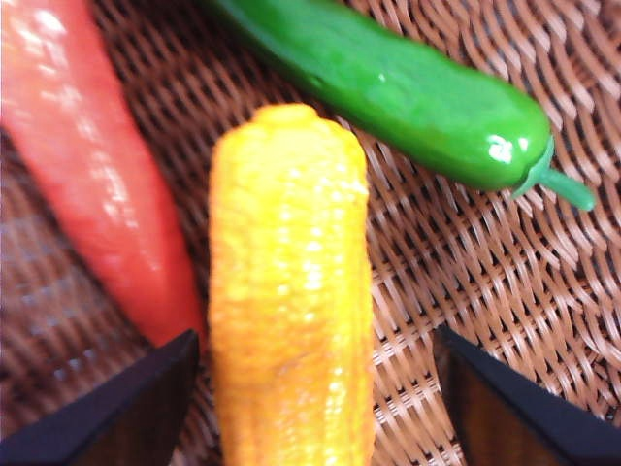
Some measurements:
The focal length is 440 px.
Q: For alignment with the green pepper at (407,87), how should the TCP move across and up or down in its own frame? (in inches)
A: right 1.0 in / up 2.6 in
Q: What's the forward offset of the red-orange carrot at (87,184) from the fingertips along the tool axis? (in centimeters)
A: ~1.8 cm
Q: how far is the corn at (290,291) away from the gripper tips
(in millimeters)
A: ~21 mm
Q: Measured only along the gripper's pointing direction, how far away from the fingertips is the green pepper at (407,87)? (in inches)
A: ~1.5 in
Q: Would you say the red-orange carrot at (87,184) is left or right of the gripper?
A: left
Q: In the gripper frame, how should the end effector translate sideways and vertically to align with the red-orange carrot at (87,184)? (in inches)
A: left 2.6 in / up 1.6 in
